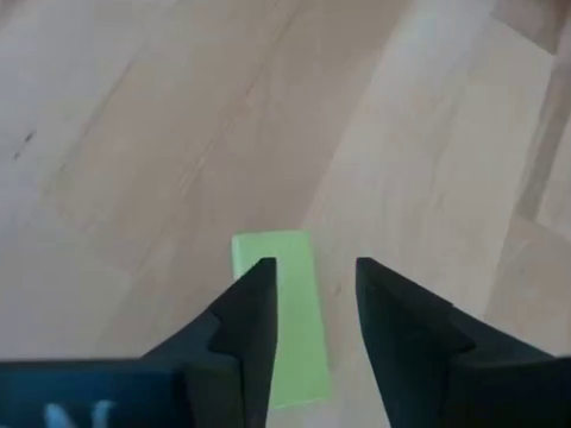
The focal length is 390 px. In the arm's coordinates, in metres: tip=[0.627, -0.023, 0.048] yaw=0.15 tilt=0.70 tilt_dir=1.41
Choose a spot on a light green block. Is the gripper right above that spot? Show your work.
Light green block: pixel (295, 339)
Going straight down, the gripper lands at: (283, 293)
Gap right in the image: about 0.006 m
Gap up in the image: about -0.017 m
Image right, in the arm's axes = (cos(yaw), sin(yaw)) = (cos(0.15), sin(0.15)) = (0.989, 0.149)
Image up, in the arm's axes = (-sin(yaw), cos(yaw)) = (-0.149, 0.989)
Move = gap right * image right + gap up * image up = 0.006 * (0.989, 0.149) + (-0.017) * (-0.149, 0.989) = (0.008, -0.016) m
Goal = tip + move = (0.627, -0.023) + (0.008, -0.016) = (0.635, -0.039) m
Distance to move = sqrt(0.008^2 + (-0.016)^2) = 0.018 m
Lined up (within 0.02 m)? 0.018 < 0.02, so yes
